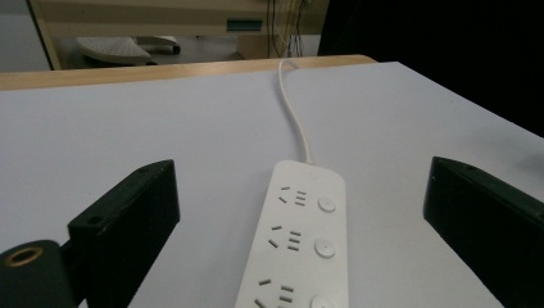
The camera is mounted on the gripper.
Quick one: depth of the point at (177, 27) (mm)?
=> 1320mm.
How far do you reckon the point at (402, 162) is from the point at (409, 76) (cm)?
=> 34.4cm.
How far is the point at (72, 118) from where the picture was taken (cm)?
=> 30.8cm.
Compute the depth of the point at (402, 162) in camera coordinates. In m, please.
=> 0.347m.
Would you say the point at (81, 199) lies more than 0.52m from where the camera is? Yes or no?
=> No.
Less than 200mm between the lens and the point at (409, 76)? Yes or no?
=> No.
